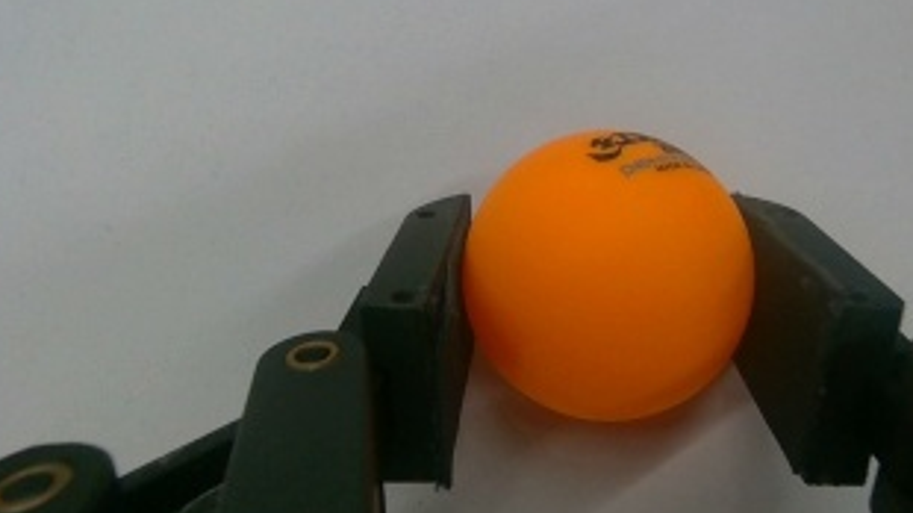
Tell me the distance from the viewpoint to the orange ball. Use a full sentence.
The distance between the camera and the orange ball comes out to 2.6 inches.
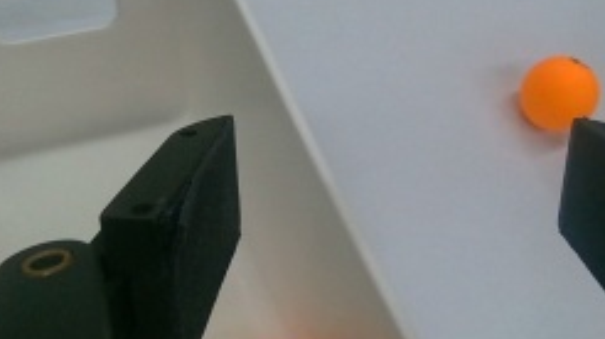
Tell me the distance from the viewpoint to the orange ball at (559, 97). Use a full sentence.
The distance between the camera and the orange ball at (559, 97) comes out to 10.7 inches.
